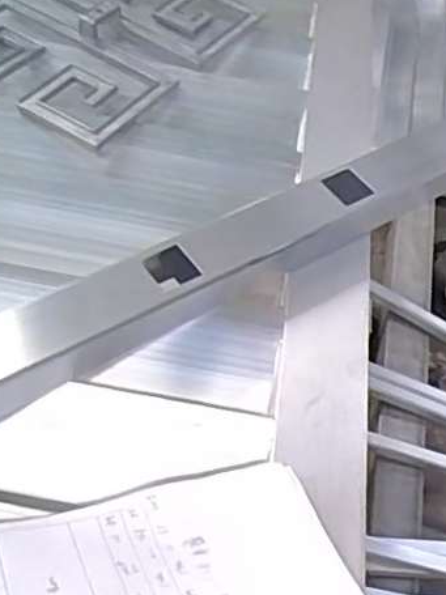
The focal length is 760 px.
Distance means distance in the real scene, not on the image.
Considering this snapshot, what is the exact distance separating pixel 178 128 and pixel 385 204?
17.0 cm

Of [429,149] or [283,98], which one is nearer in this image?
[429,149]

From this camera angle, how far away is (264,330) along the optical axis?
1.483ft

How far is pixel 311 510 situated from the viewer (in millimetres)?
366

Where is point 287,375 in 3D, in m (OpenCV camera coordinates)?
(0.036, 0.044, 0.427)

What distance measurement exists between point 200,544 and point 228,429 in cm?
7.5

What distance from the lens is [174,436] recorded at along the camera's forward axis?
15.86 inches

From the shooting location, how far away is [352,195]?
0.486m

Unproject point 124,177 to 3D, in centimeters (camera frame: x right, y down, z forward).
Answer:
(-6.9, -8.4, 54.0)

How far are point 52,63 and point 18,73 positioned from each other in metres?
0.027

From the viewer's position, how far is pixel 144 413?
1.333 feet

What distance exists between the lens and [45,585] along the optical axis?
0.312 metres

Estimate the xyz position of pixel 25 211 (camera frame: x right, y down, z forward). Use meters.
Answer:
(-0.129, -0.056, 0.498)

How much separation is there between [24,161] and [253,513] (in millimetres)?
313

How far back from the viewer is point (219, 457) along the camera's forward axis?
399 millimetres

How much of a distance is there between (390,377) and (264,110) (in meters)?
0.757

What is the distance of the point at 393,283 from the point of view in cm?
142.5

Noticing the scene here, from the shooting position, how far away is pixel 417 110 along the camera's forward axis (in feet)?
9.155

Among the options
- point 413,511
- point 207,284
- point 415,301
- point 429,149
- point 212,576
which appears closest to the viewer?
point 212,576

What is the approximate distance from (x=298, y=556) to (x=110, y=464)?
0.112 m

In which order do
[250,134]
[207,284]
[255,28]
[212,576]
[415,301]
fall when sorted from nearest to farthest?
[212,576] → [207,284] → [250,134] → [255,28] → [415,301]

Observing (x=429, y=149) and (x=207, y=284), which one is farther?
(x=429, y=149)

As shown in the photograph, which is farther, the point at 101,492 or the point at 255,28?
the point at 255,28
